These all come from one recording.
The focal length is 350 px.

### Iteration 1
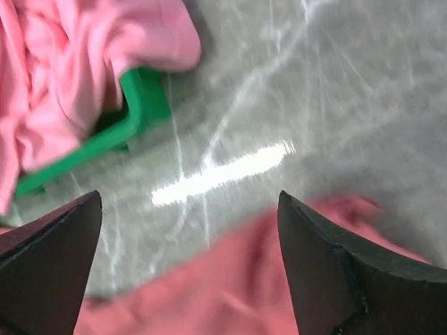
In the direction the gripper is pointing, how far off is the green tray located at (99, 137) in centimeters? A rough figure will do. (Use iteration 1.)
approximately 10 cm

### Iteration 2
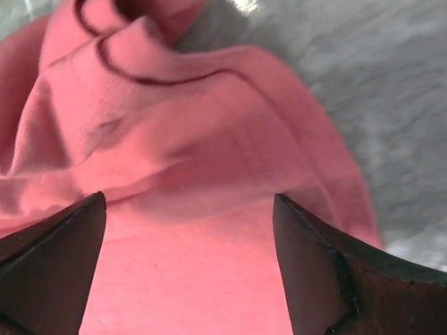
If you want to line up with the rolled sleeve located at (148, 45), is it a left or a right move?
left

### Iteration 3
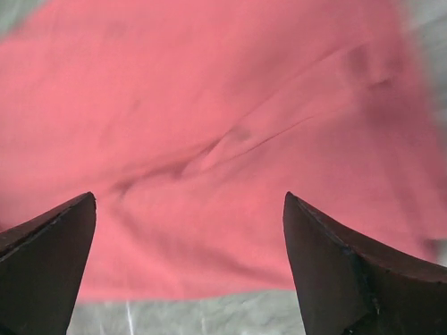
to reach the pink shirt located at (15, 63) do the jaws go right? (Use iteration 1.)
no
